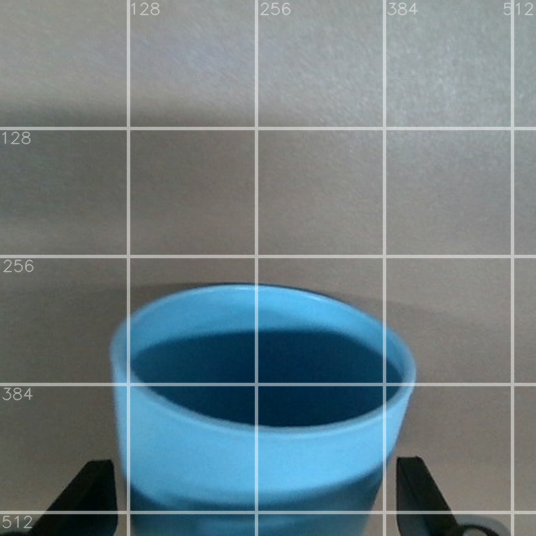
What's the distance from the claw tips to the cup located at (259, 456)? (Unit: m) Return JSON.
{"answer_m": 0.056}
